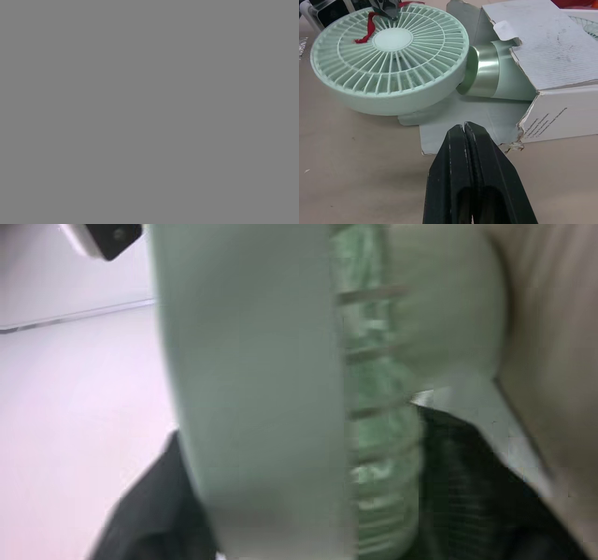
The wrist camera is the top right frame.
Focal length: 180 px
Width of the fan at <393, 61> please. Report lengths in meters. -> 0.125 m
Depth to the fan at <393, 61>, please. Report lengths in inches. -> 6.0 in
